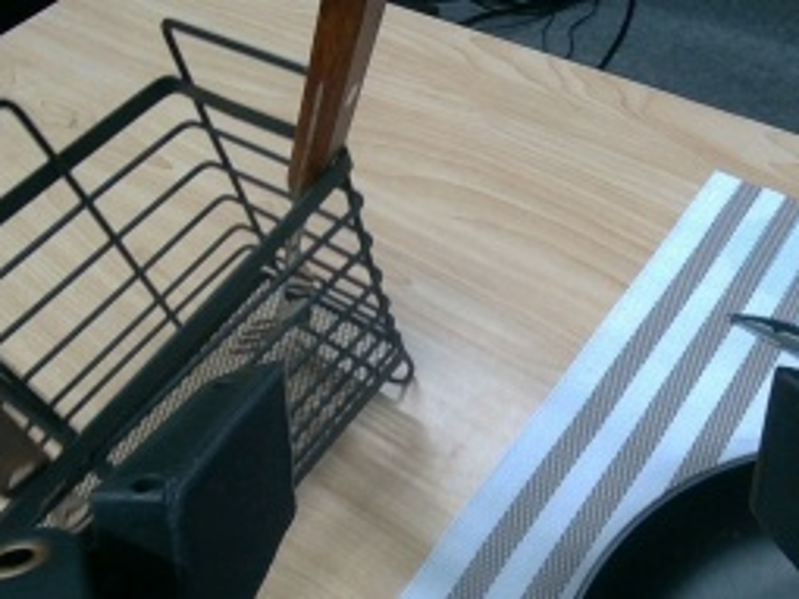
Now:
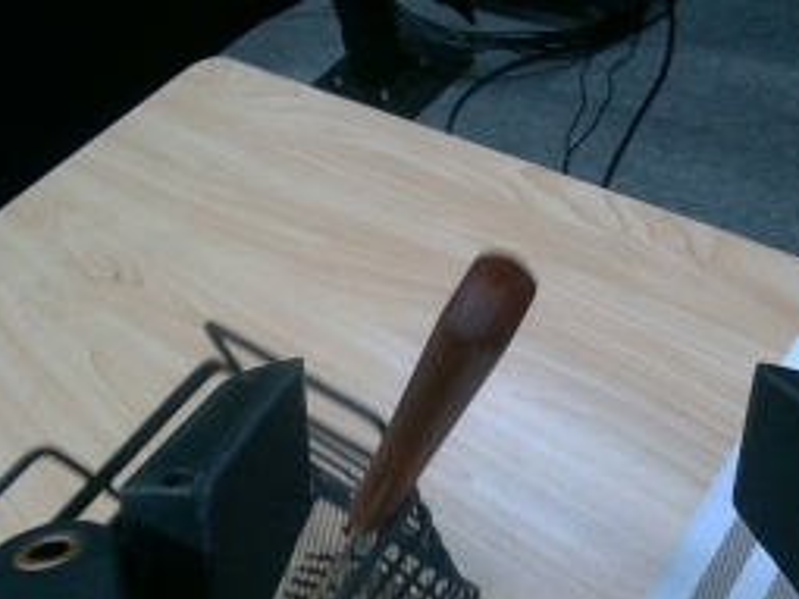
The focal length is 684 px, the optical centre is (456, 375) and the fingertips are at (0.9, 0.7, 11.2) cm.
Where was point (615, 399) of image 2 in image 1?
[547, 220]
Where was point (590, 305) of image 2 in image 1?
[528, 146]
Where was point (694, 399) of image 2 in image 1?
[619, 221]
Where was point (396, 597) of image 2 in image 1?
[329, 369]
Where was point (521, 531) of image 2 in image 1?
[454, 323]
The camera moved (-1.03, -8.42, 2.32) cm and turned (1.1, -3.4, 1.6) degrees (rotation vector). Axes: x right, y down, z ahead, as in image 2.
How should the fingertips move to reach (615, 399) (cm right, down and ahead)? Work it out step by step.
Same point in image 1: (547, 220)
Lens distortion: small
Corrected for the turn = (547, 220) rotated by (-1.1, 3.4, -1.6) degrees = (584, 229)
Disparity in y = 229 - 399 = -170 px
Pixels from centre = 229 - 375 = -146 px
Depth = (focal length · move down - pixels from centre · move ahead) / disparity = (684 · (-8.42) - (-146) · 2.32) / (-170) = (-5759.28 - (-338.72)) / (-170) = -5420.56 / (-170) = 31.9 cm
Right of the camera = (x - centre x) · depth / focal length = (615 - 456) · 31.9 / 684 = 7.4 cm
Down from the camera = (y - centre y) · depth / focal length = (399 - 375) · 31.9 / 684 = 1.1 cm
From the fingertips = (right, down, depth) - fingertips = (7.4, 1.1, 31.9) - (0.9, 0.7, 11.2) = (6.5, 0.4, 20.7) cm
Between the fingers? no
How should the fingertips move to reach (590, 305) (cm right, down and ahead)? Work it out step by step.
Same point in image 1: (528, 146)
Lens distortion: small
Corrected for the turn = (528, 146) rotated by (-1.1, 3.4, -1.6) degrees = (562, 156)
Disparity in y = 156 - 305 = -149 px
Pixels from centre = 156 - 375 = -219 px
Depth = (focal length · move down - pixels from centre · move ahead) / disparity = (684 · (-8.42) - (-219) · 2.32) / (-149) = (-5759.28 - (-508.08)) / (-149) = -5251.2 / (-149) = 35.2 cm
Right of the camera = (x - centre x) · depth / focal length = (590 - 456) · 35.2 / 684 = 6.9 cm
Down from the camera = (y - centre y) · depth / focal length = (305 - 375) · 35.2 / 684 = -3.6 cm
From the fingertips = (right, down, depth) - fingertips = (6.9, -3.6, 35.2) - (0.9, 0.7, 11.2) = (6.0, -4.3, 24.0) cm
Between the fingers? no
